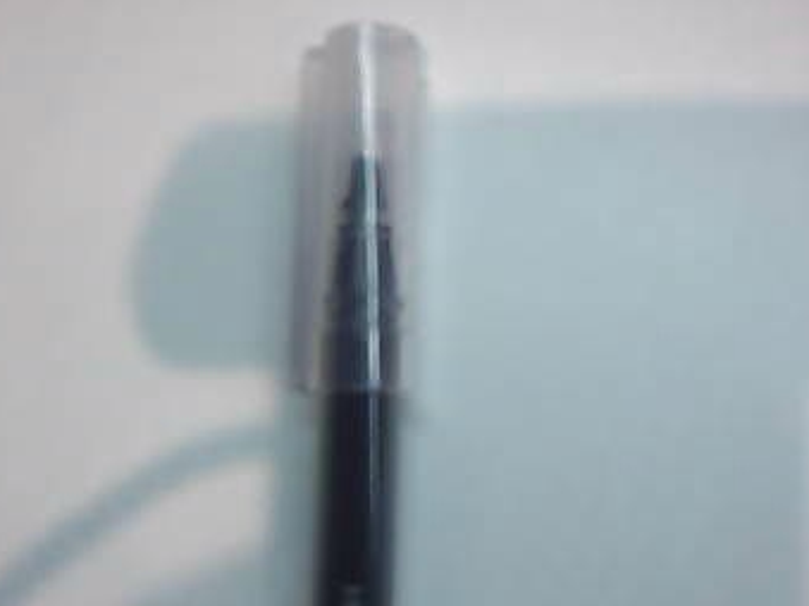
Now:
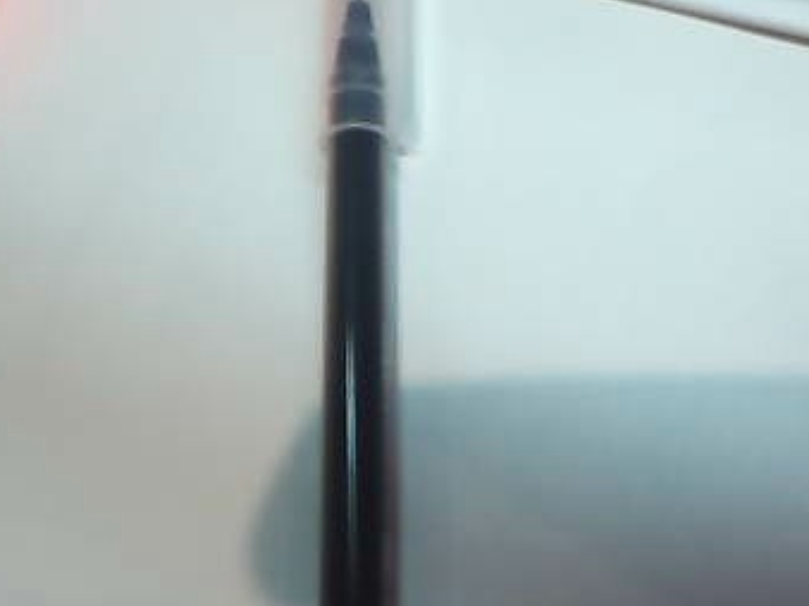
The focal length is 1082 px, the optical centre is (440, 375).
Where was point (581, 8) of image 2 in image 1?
out of view
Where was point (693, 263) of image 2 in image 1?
out of view
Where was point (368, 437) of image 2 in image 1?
moved
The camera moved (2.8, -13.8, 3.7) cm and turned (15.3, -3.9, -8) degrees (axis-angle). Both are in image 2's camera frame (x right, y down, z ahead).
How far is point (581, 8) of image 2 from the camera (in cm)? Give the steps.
In image 1: out of view, so can't triangulate
Depth by eye ≈ 15.2 cm
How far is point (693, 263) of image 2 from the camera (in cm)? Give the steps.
In image 1: out of view, so can't triangulate
Depth by eye ≈ 13.3 cm
